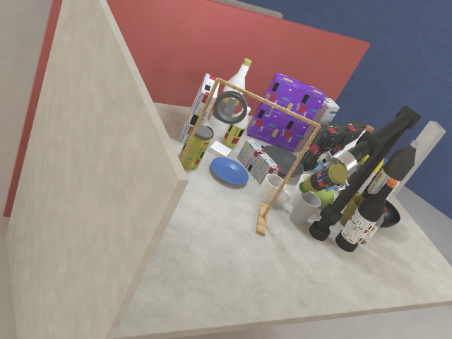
Straight-line distance, point (362, 162) to the cup at (304, 207): 1.3 ft.
The estimated depth of the mug at (270, 189) from the camera is 5.9 ft.
The depth at the bottle at (235, 131) is 6.4 ft.
Of point (330, 142) and the jar at (196, 147), the shallower in depth is the jar at (196, 147).
As for point (162, 65) and point (121, 114), the farther away is point (162, 65).
